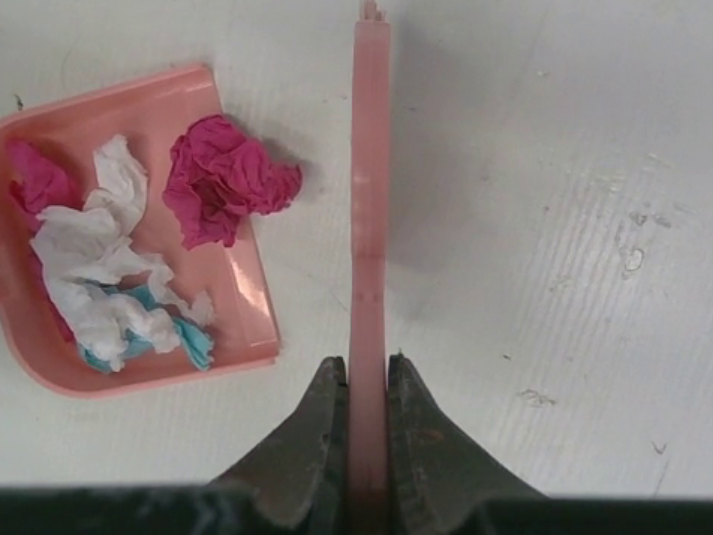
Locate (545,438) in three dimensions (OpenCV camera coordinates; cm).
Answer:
(9.0, 8.2, 30.3)

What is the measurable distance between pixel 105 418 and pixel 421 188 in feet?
0.686

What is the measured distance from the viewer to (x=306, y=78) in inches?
11.76

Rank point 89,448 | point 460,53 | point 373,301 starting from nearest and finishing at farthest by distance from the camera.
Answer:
point 373,301, point 460,53, point 89,448

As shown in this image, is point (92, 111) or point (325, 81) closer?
point (325, 81)

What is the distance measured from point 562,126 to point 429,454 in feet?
0.747

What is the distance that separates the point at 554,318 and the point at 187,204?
17.7 cm

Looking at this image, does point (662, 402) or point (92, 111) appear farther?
point (92, 111)

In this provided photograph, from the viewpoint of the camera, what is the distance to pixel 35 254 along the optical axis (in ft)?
1.048

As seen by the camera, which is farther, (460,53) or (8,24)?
(8,24)

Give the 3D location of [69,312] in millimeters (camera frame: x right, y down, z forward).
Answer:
(-142, 22, 319)

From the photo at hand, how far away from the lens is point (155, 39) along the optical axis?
0.310 m

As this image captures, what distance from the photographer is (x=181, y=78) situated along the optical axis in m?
0.309

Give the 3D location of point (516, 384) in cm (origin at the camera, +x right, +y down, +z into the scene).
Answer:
(7.5, 5.5, 30.2)

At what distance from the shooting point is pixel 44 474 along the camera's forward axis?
36.0 centimetres

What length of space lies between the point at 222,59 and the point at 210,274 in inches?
4.04

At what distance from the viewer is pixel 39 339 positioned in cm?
32.7

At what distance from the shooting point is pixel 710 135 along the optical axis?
27.0 centimetres

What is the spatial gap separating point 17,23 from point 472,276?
25.3cm

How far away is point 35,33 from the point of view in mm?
321

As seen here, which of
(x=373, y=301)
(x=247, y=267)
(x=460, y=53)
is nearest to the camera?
(x=373, y=301)

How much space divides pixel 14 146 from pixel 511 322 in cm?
25.1

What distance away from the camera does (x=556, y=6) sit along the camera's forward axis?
0.901ft
